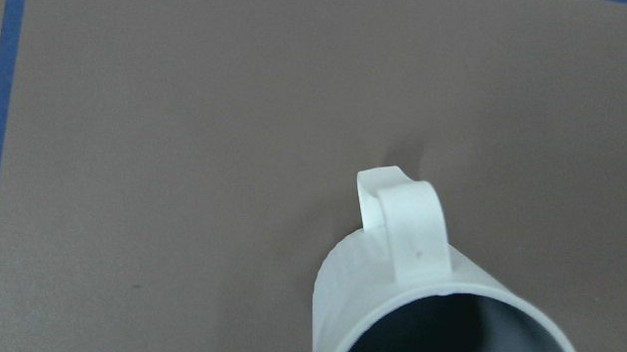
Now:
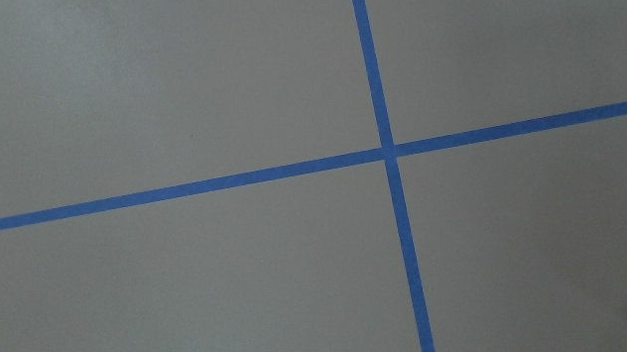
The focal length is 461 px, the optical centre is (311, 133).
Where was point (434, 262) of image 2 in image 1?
[37, 84]
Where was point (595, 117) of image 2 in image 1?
out of view
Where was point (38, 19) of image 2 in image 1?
out of view
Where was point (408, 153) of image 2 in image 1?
out of view
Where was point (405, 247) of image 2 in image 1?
[4, 49]
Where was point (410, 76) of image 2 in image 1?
out of view
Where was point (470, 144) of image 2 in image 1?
out of view
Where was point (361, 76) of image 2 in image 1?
out of view
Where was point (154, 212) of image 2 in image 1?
out of view
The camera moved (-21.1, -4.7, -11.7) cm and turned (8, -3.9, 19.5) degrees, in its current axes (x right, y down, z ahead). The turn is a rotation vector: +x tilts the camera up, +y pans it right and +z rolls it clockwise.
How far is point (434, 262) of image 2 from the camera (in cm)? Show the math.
In image 1: (37, 84)
Lens distortion: small
With the camera's turn undone = (37, 84) rotated by (-8, 3.9, -19.5) degrees = (85, 234)
Disparity in x = 85 - 434 = -349 px
Pixels from centre = 85 - 311 = -226 px
Depth = (focal length * move right - pixels from centre * move ahead) / disparity = (461 * (-21.1) - (-226) * (-11.7)) / (-349) = (-9727.1 - 2644.2) / (-349) = -12371.3 / (-349) = 35.4 cm
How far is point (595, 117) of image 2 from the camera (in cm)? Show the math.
In image 1: out of view, so can't triangulate
Estimated depth: about 35.3 cm
